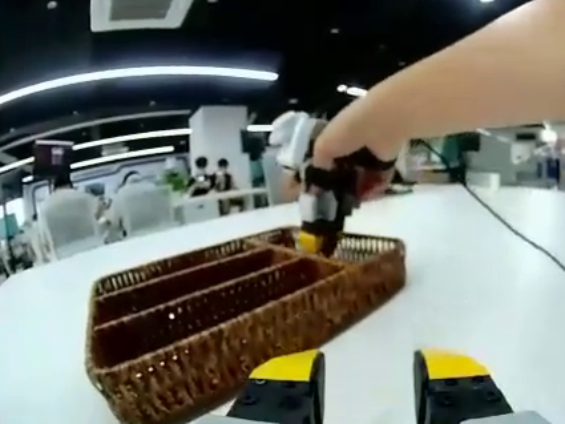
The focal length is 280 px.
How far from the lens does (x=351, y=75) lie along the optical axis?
3791mm

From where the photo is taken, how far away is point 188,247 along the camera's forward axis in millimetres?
670

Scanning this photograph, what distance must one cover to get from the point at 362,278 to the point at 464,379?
193mm

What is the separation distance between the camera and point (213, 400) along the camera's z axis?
0.537ft

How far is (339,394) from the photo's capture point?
0.156 metres

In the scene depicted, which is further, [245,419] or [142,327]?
[142,327]

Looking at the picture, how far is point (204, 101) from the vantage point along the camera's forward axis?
13.582 ft

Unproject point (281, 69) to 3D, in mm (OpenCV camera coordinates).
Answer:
(-121, -1970, 3587)

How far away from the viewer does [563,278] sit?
0.205m

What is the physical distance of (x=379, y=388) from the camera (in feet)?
0.498

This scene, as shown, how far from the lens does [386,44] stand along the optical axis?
2949mm

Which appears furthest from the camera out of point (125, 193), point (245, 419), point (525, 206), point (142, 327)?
point (125, 193)

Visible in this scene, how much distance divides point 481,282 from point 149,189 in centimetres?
219.8

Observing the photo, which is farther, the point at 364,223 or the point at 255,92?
the point at 255,92

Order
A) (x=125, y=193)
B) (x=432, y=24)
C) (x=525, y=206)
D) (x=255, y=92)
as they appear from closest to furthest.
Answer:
(x=525, y=206)
(x=125, y=193)
(x=432, y=24)
(x=255, y=92)

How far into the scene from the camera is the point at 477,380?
0.060m

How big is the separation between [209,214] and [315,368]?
260.8cm

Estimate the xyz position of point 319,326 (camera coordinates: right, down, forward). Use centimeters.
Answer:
(2.9, 9.6, 22.2)

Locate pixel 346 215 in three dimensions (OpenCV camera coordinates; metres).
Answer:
(0.080, 0.005, 0.349)

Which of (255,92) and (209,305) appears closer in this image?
(209,305)

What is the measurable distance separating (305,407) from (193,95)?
4.628 meters

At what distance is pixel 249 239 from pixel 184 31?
2.940 m

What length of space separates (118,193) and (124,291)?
2009 mm
